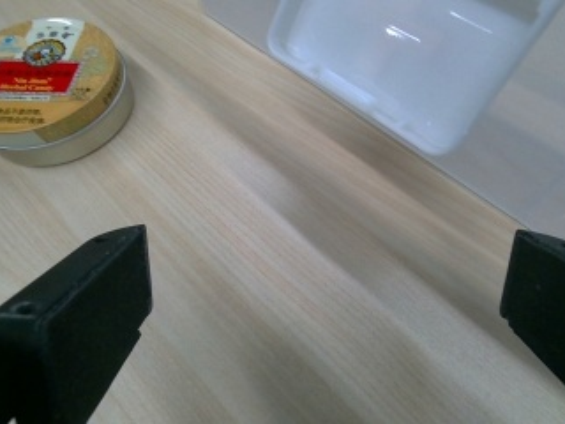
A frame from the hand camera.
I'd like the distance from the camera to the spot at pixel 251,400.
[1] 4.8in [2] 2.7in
1
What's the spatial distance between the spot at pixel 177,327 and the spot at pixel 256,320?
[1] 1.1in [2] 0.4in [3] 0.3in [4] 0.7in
1
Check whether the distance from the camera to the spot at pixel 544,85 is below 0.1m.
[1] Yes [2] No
2
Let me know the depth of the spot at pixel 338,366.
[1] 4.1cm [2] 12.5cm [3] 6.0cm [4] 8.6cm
2
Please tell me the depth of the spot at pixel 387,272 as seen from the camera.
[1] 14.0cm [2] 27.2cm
1
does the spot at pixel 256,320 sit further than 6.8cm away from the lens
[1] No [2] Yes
2
